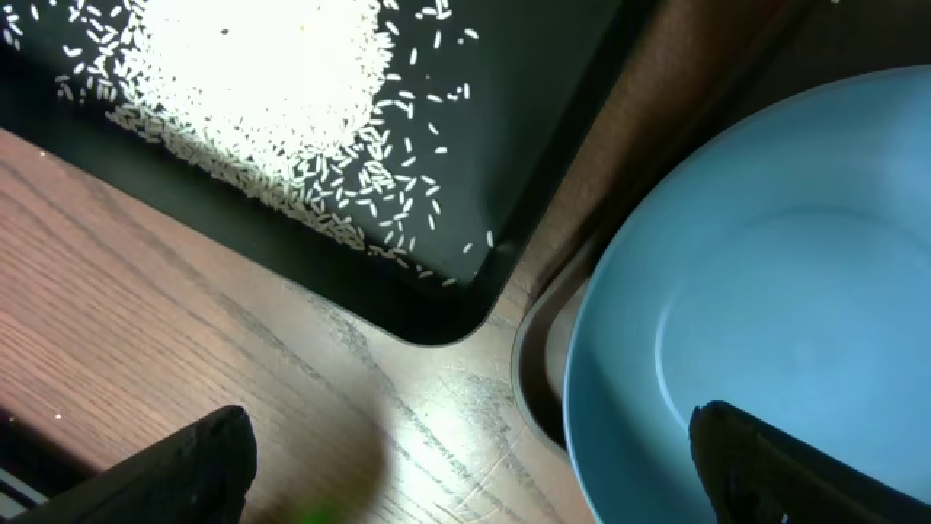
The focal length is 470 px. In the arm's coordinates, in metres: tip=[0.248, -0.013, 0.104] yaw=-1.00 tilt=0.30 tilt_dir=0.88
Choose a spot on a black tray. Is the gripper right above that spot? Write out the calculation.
Black tray: at (541, 64)
Where the gripper would land: (486, 317)
Gap right in the picture ≈ 0.019 m
Gap up in the picture ≈ 0.095 m
Picture right, in the arm's axes = (cos(yaw), sin(yaw)) = (cos(-1.00), sin(-1.00)) = (0.540, -0.841)
Picture up, in the arm's axes = (-sin(yaw), cos(yaw)) = (0.841, 0.540)
Move = gap right × picture right + gap up × picture up = 0.019 × (0.540, -0.841) + 0.095 × (0.841, 0.540) = (0.090, 0.035) m
Goal = tip + move = (0.248, -0.013) + (0.090, 0.035) = (0.338, 0.022) m
Length of the move = √(0.090² + 0.035²) = 0.097 m
Lined up (within 0.02 m)? 0.097 ≥ 0.02, so no
